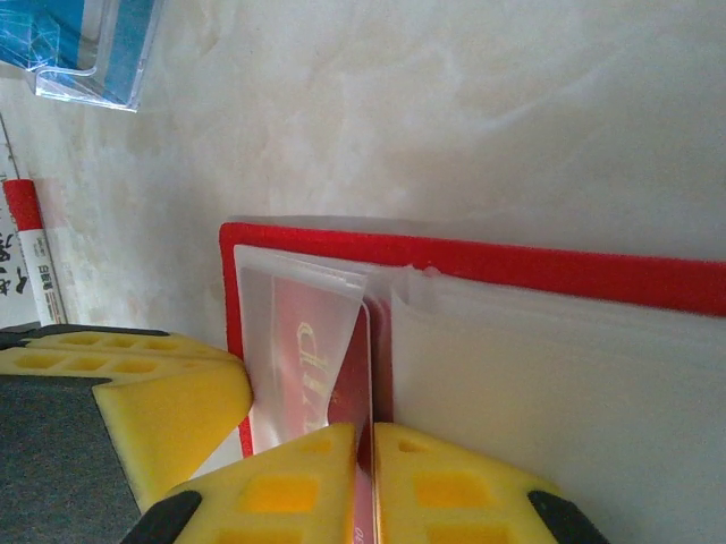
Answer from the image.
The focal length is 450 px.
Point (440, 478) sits 71 mm from the camera.
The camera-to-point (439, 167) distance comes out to 79 mm.
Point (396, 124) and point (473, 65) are 18 mm apart.
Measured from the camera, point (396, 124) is 84 mm away.
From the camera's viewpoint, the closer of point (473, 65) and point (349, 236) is point (473, 65).
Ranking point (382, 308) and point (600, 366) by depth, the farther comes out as point (382, 308).
